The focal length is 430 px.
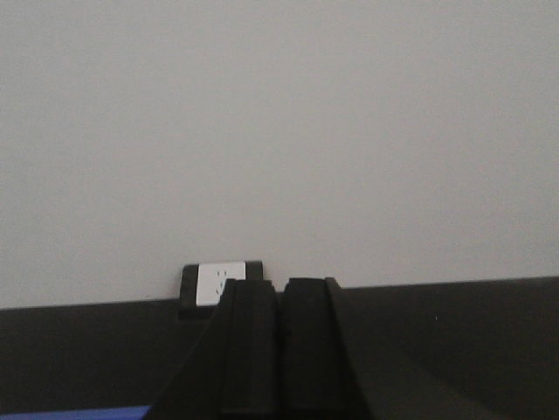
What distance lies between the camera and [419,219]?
823 mm

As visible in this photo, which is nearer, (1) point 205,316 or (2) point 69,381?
(2) point 69,381

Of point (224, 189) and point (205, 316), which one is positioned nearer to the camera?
point (205, 316)

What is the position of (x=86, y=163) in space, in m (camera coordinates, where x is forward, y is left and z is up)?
(0.787, 0.348, 0.058)

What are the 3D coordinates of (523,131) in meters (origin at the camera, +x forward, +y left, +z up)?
(0.795, -0.450, 0.116)

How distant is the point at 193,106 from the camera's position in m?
0.774

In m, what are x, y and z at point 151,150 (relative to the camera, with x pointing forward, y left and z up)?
(0.786, 0.231, 0.080)

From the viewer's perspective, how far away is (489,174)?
808 millimetres

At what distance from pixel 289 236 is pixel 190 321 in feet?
0.784

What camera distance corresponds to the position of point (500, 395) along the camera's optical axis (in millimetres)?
581

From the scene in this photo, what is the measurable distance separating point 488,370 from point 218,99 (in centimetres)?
60.5

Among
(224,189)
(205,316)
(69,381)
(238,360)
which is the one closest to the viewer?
(238,360)

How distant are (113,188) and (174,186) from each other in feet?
0.361

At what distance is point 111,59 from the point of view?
755mm

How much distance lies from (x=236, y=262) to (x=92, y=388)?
0.311 m

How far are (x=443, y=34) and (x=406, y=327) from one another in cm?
50.8

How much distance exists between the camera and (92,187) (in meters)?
0.796

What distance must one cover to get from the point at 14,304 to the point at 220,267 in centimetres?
41.8

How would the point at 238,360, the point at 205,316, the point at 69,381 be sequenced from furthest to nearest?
the point at 205,316 → the point at 69,381 → the point at 238,360

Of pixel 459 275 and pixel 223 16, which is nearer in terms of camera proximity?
pixel 223 16

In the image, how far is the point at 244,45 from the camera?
0.757 m

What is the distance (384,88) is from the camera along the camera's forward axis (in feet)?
2.550

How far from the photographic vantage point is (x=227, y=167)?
794 millimetres
